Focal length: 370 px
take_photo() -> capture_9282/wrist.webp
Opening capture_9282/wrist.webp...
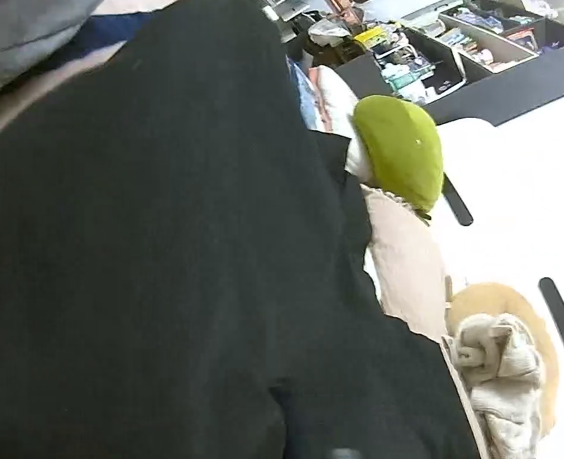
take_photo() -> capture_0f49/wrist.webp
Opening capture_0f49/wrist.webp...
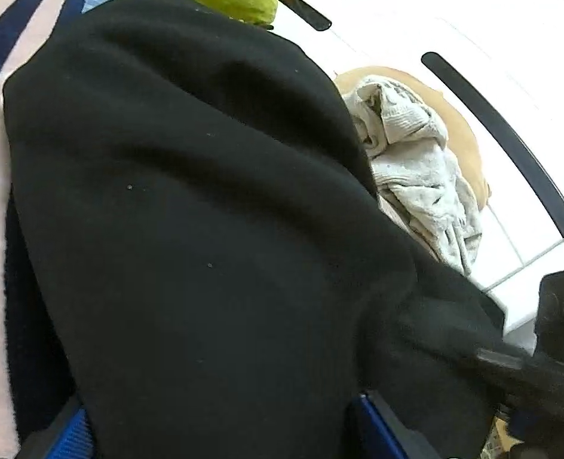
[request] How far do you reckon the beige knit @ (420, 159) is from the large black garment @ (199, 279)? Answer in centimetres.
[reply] 43.6
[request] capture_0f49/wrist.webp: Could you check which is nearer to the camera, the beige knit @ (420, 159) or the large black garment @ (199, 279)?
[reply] large black garment
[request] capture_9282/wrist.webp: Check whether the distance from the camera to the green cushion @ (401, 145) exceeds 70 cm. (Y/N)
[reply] Y
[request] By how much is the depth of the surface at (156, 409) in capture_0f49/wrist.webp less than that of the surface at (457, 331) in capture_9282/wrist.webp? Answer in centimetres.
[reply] 51.5
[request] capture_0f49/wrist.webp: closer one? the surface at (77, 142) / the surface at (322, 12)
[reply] surface at (77, 142)
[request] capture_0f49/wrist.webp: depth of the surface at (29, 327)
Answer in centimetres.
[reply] 11.9
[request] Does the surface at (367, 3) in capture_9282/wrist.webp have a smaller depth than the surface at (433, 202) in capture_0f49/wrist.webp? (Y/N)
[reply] N
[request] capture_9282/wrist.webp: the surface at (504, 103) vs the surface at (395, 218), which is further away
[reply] surface at (504, 103)
